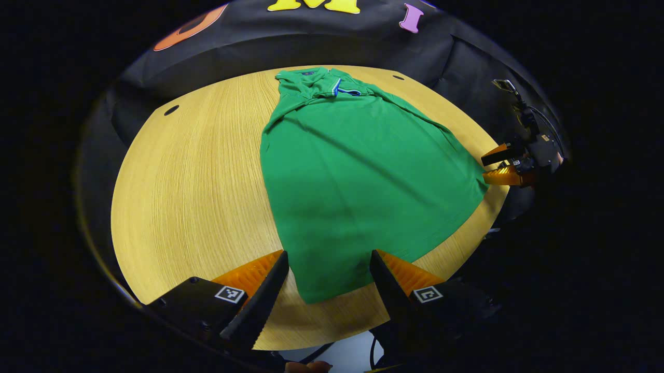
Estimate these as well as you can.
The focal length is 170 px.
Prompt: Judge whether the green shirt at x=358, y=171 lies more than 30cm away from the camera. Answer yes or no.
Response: No

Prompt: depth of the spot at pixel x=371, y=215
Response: 16.0cm

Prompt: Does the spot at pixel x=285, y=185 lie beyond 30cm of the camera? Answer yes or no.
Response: No

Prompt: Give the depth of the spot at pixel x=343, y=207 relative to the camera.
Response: 16.1cm

